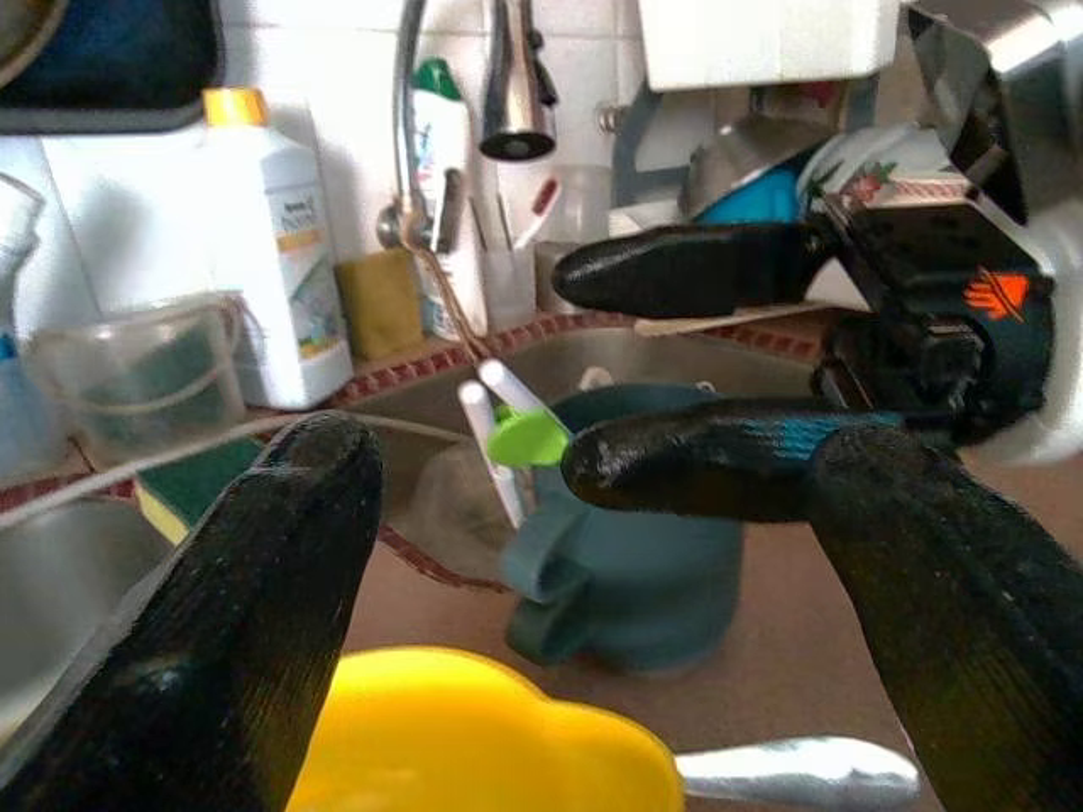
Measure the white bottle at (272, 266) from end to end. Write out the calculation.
Real span ≈ 22.1 cm
Endpoints: (243, 89), (297, 409)
Apparent span = √((297 − 243)² + (409 − 89)²) = 325 px
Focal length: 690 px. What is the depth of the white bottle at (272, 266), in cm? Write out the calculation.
Depth = focal length × real span ÷ apparent span = 690 × 22.1 ÷ 325 = 46.9 cm
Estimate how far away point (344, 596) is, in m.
0.09
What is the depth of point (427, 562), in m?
0.33
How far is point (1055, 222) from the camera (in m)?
0.15
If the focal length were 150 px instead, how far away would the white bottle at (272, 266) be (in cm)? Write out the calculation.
Depth = focal length × real span ÷ apparent span = 150 × 22.1 ÷ 325 = 10.2 cm
